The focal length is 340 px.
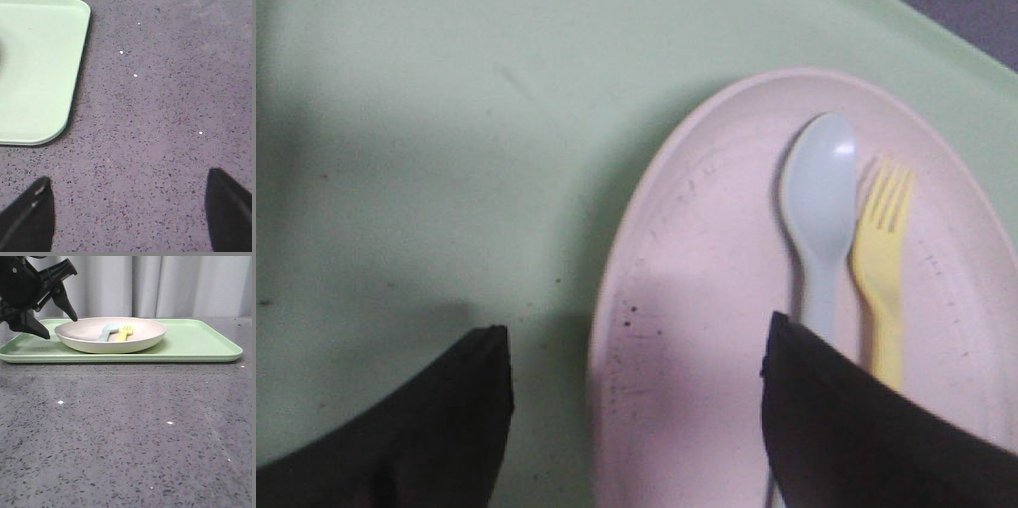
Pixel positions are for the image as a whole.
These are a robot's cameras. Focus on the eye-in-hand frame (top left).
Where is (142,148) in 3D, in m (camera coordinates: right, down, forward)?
(0.016, 0.023, 0.354)

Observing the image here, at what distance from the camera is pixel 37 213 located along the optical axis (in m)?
0.097

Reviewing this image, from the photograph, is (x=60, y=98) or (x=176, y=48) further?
(x=176, y=48)

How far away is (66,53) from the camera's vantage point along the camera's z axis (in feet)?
1.454

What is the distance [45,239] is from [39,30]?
1.371ft

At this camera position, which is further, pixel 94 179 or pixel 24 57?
pixel 24 57

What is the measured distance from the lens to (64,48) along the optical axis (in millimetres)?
449

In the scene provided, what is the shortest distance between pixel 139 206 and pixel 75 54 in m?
0.222

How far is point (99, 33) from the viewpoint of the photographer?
47.3cm

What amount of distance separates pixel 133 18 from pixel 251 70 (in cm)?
18.4

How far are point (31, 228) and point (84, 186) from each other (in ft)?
0.778

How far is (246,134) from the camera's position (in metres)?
0.366

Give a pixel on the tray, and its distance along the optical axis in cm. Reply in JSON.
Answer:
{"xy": [38, 71], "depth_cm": 42.3}

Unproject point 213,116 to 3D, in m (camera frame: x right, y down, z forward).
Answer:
(0.097, -0.010, 0.380)

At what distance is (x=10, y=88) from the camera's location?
1.329 feet

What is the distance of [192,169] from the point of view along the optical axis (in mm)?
338

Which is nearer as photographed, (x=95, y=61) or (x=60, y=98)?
(x=60, y=98)

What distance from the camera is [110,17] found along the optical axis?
49.7 cm
